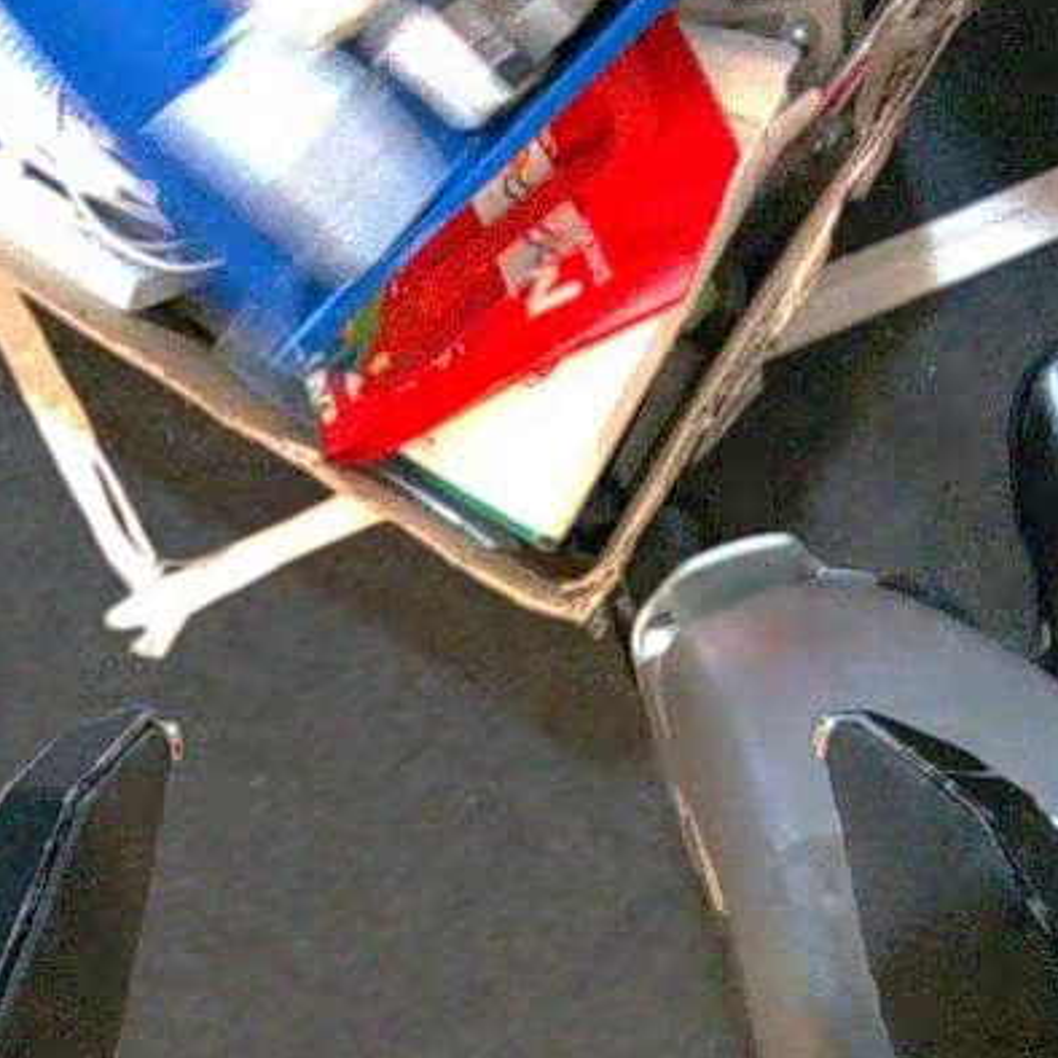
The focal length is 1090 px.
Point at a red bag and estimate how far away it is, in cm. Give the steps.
Position in the image: (578, 245)
Endpoints: (356, 460), (720, 110)
Size in the image = sqrt((720 - 356)**2 + (460 - 110)**2) = 505 px
Physical size ~ 19.5 cm
Depth = focal length * physical size / size in the image = 1090 * 19.5 / 505 = 42.1 cm
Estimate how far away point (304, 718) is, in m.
0.647
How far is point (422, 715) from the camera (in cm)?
63.3
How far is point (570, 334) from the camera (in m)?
0.427
